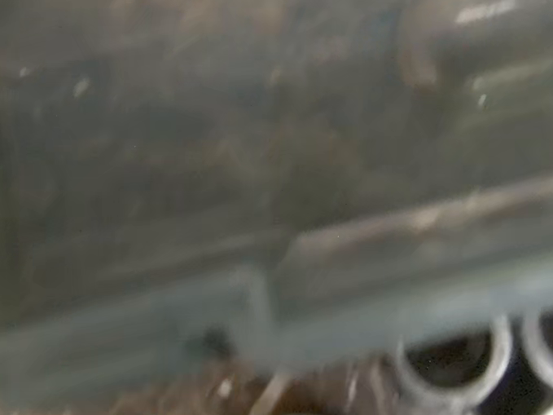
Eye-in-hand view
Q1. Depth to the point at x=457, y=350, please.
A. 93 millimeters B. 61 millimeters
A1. A

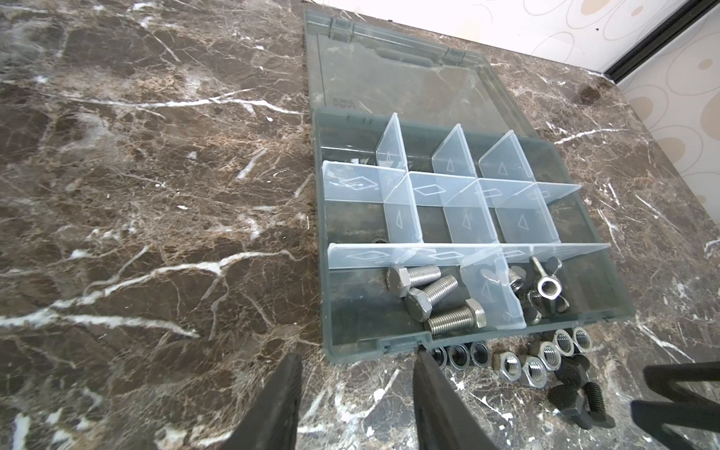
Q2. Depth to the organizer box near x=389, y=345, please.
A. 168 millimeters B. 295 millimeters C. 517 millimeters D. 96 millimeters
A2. A

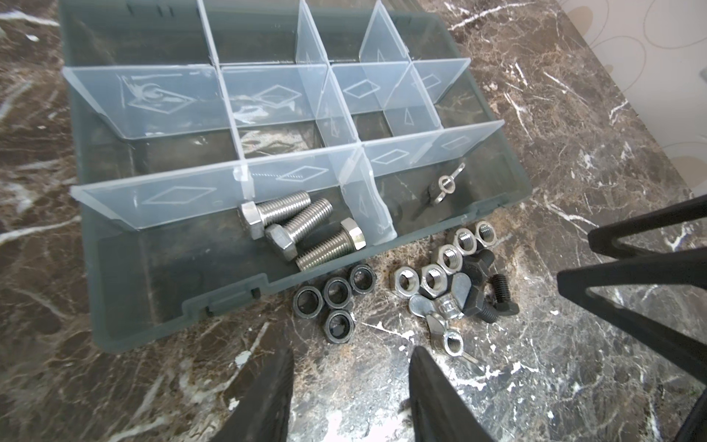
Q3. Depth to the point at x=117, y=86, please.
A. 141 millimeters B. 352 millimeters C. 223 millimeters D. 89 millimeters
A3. A

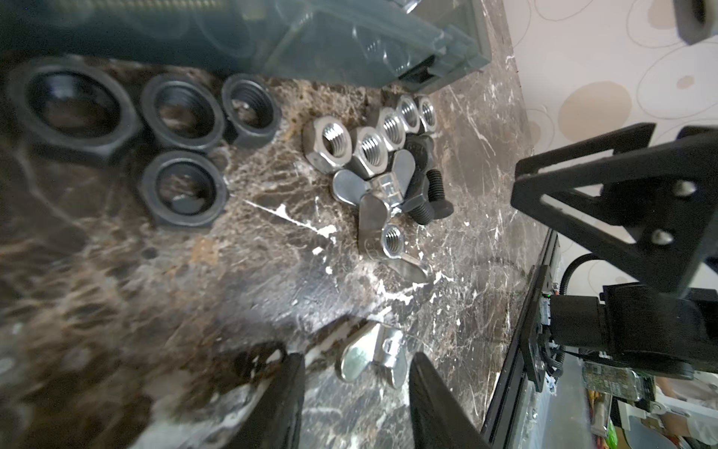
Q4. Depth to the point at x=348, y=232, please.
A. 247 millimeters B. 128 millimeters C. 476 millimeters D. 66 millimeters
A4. B

